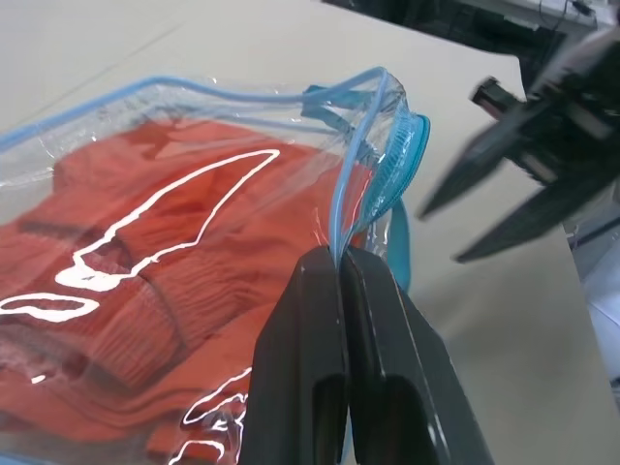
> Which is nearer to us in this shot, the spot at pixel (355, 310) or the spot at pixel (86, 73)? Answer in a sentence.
The spot at pixel (355, 310) is closer to the camera.
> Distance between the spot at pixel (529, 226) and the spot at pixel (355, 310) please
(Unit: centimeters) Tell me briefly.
13.1 cm or so.
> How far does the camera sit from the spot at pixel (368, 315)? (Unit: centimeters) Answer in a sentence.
The spot at pixel (368, 315) sits about 6.5 cm away.
